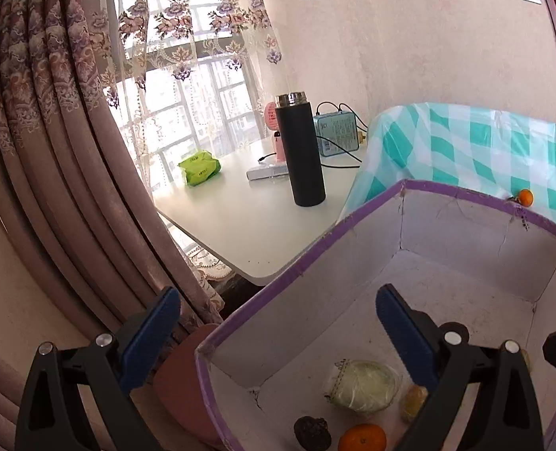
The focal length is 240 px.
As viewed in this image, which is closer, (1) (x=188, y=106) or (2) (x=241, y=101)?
(1) (x=188, y=106)

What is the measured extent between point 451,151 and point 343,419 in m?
0.492

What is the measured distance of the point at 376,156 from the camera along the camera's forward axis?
0.317 metres

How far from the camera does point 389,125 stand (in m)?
0.324

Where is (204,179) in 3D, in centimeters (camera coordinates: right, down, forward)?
(-24.4, -15.2, 77.1)

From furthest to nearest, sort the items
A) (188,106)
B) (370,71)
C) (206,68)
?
(188,106) → (206,68) → (370,71)

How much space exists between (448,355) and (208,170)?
0.804 meters

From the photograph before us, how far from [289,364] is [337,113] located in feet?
2.163

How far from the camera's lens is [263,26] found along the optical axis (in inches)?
29.81

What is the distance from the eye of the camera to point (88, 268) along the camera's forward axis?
42.9cm

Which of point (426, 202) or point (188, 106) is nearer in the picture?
point (426, 202)

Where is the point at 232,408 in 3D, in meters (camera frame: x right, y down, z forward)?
(-0.035, 0.140, 0.146)

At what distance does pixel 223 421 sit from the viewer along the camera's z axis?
116 millimetres

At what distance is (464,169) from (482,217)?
0.203 metres

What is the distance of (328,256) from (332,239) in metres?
0.018

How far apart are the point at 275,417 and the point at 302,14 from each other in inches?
44.21

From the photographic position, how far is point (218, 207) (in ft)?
1.918

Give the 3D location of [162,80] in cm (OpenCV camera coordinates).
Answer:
(-41.1, -51.5, 68.8)

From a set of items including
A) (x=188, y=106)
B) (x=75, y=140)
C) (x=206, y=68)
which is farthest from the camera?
(x=188, y=106)

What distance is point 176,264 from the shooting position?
63.3cm

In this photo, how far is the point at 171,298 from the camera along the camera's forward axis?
0.103m

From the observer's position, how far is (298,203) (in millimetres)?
495

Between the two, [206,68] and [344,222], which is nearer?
[344,222]
